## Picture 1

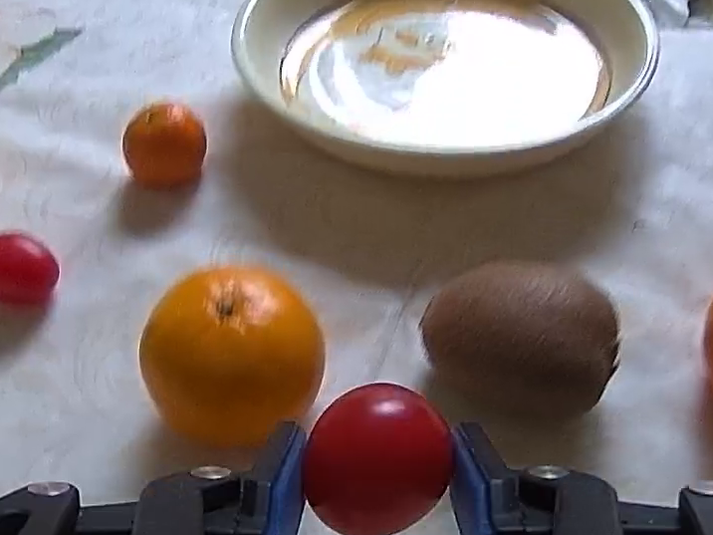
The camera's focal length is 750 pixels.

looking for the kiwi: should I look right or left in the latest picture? Right
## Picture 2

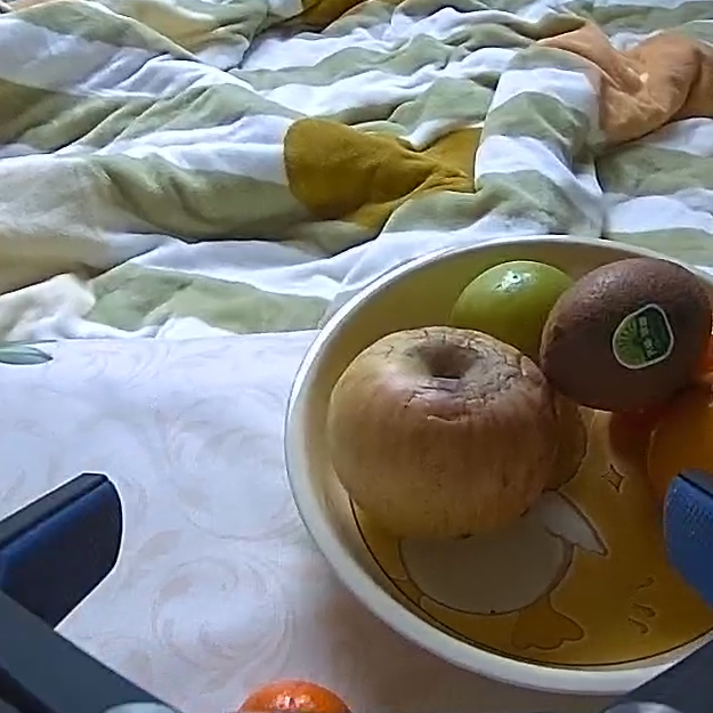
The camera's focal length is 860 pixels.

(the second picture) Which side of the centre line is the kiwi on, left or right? Right
